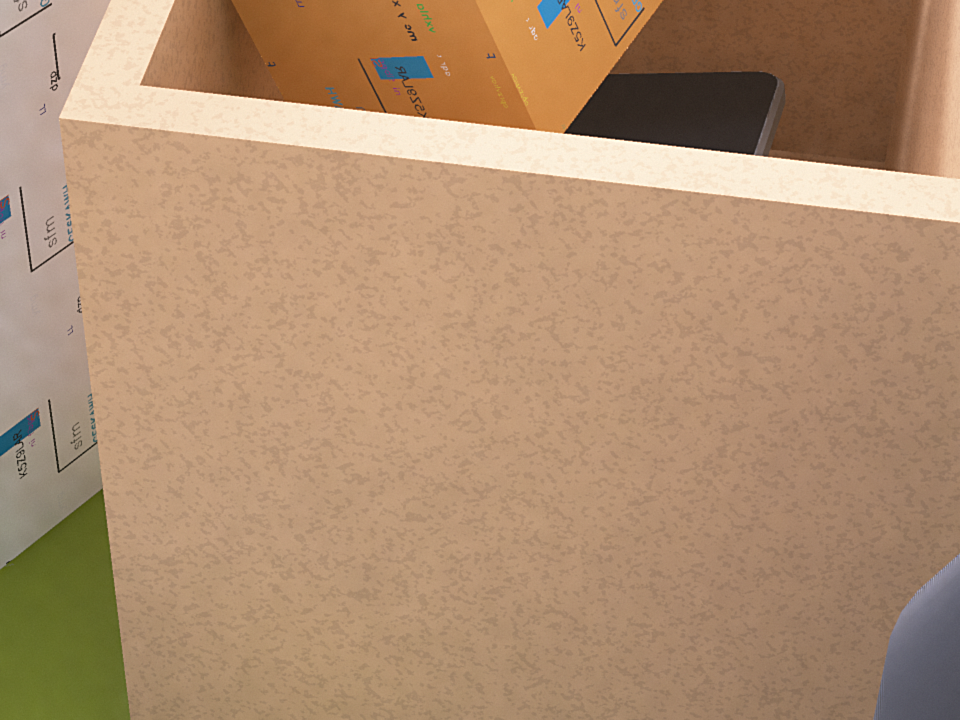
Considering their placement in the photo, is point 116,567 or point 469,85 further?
point 116,567

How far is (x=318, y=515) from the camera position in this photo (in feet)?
1.990

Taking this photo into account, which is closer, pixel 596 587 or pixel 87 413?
pixel 596 587

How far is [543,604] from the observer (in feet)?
2.021

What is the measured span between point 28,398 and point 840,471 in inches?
9.71

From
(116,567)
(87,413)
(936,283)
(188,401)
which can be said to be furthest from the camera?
(87,413)

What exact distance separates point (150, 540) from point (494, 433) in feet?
0.320

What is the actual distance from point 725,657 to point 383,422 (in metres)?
0.106

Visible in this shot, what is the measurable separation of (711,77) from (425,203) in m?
0.311

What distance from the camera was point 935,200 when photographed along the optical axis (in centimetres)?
52.1

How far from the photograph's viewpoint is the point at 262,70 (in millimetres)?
672

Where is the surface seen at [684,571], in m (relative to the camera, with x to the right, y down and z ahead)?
(0.048, 0.049, 0.600)

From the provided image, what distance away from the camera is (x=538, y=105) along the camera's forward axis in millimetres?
586

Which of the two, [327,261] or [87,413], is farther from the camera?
[87,413]

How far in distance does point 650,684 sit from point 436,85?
15.6 cm

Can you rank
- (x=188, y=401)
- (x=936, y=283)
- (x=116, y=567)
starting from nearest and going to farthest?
(x=936, y=283), (x=188, y=401), (x=116, y=567)

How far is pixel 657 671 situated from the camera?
626 mm

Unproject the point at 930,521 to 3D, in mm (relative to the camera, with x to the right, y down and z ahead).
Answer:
(101, 36, 576)

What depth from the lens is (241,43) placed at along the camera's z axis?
641 mm

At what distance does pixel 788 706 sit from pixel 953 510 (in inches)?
3.19

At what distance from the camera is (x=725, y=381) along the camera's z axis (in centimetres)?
55.6

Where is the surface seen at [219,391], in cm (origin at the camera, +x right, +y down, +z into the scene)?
(-5.9, 0.7, 58.3)

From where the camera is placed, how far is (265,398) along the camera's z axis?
0.582 m
